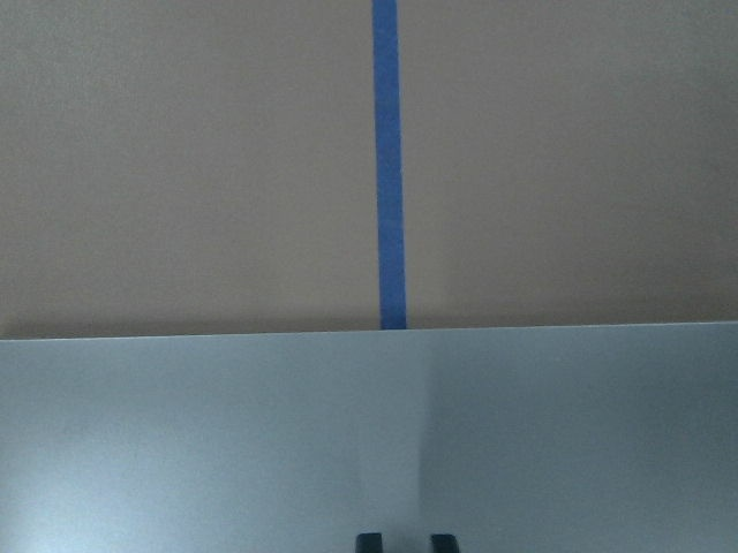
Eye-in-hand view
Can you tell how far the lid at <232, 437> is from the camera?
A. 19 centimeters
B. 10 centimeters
A
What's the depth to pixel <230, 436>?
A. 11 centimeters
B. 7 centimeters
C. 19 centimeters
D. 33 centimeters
C
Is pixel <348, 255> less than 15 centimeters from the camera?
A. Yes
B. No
B
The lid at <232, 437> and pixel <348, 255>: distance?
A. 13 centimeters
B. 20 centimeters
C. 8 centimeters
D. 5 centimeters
C
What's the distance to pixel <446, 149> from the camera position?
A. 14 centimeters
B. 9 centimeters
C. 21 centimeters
C
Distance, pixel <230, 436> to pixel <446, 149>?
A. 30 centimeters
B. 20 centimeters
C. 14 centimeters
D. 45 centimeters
C
